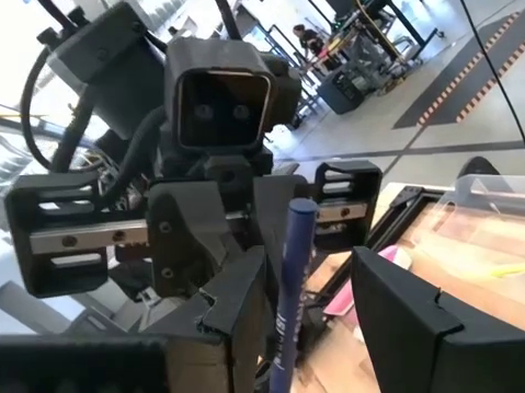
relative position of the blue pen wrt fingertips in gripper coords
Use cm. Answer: left 0.4 cm, then up 2.0 cm, then back 0.5 cm
